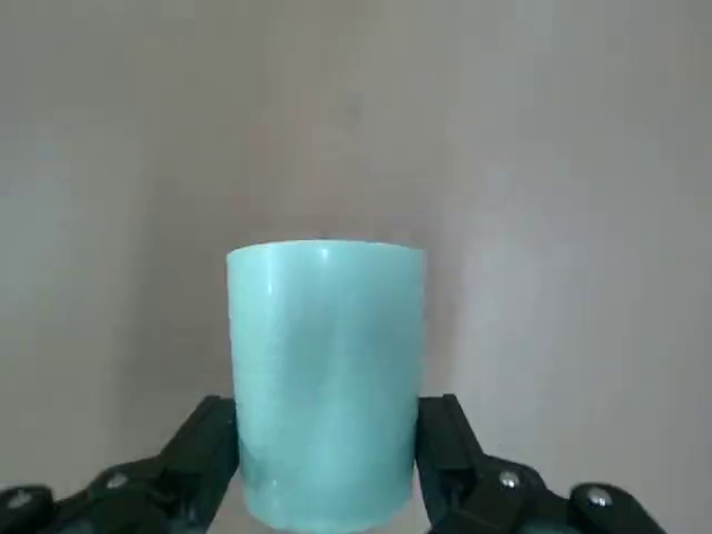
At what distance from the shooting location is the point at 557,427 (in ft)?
0.982

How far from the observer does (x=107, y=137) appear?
35.0cm

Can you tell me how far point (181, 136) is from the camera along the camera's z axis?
34.0 cm

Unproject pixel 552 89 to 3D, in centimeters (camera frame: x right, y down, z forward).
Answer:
(13.4, -12.7, 29.7)

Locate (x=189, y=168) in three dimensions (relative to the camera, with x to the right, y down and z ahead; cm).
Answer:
(-13.4, -8.2, 33.9)

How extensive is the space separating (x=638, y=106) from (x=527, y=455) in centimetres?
25.3

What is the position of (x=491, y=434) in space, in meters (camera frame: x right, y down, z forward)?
(0.094, 0.116, 0.306)

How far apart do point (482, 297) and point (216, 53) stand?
0.276 metres

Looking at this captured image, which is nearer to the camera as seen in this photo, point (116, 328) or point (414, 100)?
point (414, 100)

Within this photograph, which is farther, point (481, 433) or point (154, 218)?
point (154, 218)

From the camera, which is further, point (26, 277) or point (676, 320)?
point (26, 277)

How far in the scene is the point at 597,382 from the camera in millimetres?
295

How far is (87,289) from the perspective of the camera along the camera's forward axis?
354 mm

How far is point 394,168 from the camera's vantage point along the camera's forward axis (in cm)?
31.5

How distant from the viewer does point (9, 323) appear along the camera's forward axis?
36.6cm

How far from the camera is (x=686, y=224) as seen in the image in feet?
0.935

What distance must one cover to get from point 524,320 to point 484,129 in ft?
0.454

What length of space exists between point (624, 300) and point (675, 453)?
0.353 ft

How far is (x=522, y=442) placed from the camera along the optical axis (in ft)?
0.994

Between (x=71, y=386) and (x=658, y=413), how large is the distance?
44.8 cm

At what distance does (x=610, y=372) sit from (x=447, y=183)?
0.566 feet
